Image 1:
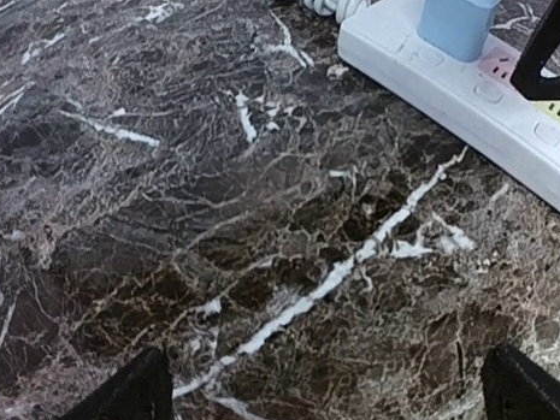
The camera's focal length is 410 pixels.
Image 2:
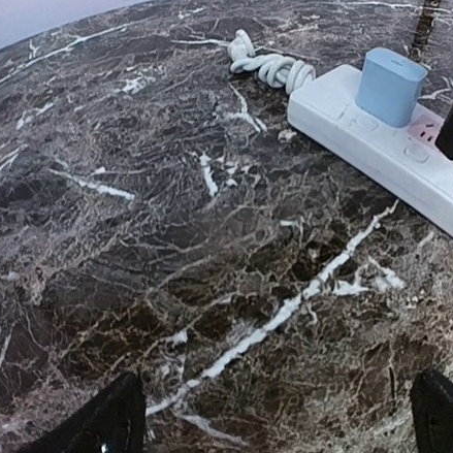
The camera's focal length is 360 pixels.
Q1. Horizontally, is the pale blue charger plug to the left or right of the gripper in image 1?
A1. Right.

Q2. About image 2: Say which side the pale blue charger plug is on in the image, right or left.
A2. Right.

